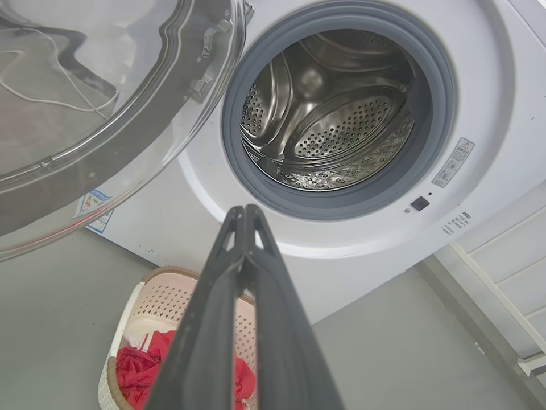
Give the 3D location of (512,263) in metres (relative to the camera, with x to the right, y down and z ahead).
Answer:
(1.354, 0.330, 1.644)

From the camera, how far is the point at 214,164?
0.476 metres

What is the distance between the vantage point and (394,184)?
0.484 meters

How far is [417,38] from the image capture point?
0.359 metres

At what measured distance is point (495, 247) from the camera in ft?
5.595

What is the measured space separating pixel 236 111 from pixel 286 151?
46.2 cm

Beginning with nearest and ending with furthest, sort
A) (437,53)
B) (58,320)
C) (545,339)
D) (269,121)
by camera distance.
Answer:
(437,53) → (58,320) → (269,121) → (545,339)

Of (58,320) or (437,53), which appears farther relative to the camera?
(58,320)

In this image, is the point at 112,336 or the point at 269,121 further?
the point at 269,121

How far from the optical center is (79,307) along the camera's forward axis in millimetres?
484

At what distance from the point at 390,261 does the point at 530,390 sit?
1.671m

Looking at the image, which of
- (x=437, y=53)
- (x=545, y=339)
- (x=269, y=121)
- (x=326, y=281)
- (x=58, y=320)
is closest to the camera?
(x=437, y=53)

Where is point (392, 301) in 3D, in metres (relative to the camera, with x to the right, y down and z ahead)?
(0.511, 0.417, 1.252)

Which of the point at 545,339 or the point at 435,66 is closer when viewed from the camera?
the point at 435,66

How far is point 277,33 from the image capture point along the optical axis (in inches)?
14.29

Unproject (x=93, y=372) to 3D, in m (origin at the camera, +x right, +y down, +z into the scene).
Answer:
(-0.296, 0.278, 0.435)

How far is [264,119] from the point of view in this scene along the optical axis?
0.798 metres

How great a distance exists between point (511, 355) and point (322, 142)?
169.9 centimetres

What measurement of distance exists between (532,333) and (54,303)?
84.69 inches

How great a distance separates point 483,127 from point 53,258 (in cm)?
76.9

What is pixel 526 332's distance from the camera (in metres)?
1.576

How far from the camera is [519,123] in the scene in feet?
1.293

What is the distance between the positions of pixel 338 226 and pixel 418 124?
8.53 inches
